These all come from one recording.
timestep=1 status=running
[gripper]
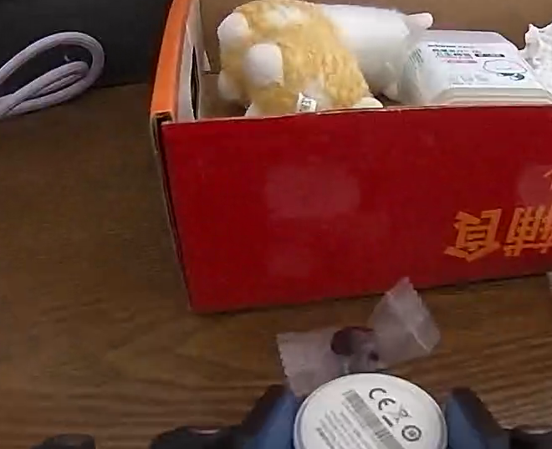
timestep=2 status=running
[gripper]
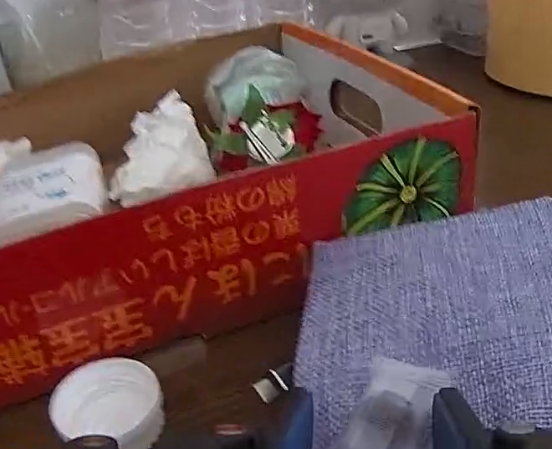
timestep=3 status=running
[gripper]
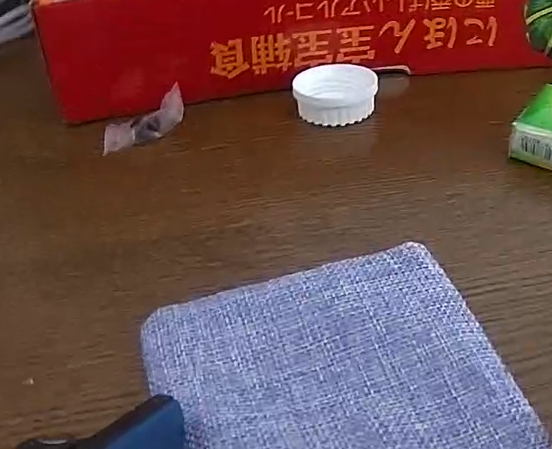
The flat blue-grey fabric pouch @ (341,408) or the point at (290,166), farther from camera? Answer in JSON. {"answer": "point at (290,166)"}
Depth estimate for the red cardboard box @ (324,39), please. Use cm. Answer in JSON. {"answer_cm": 31}
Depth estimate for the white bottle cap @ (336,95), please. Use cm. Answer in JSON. {"answer_cm": 28}
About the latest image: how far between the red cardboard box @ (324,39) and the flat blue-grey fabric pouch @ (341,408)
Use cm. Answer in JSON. {"answer_cm": 21}
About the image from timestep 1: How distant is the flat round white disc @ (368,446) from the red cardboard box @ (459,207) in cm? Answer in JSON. {"answer_cm": 8}
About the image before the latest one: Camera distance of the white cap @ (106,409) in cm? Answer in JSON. {"answer_cm": 20}
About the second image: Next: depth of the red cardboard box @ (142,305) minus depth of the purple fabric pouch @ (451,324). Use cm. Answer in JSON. {"answer_cm": 5}
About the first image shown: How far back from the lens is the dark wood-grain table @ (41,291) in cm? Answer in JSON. {"answer_cm": 22}
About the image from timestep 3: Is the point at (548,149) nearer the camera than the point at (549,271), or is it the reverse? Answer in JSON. {"answer": "point at (549,271)"}
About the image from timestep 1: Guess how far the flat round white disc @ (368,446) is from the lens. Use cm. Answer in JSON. {"answer_cm": 14}
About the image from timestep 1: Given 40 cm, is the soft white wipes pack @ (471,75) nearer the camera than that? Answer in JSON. {"answer": true}
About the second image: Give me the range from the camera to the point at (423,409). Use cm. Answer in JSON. {"answer_cm": 16}
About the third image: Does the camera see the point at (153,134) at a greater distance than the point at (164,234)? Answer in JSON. {"answer": true}
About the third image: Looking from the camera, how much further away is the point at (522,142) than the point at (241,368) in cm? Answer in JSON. {"answer_cm": 7}
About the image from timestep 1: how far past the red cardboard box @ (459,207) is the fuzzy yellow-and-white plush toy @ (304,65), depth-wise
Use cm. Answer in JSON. {"answer_cm": 8}
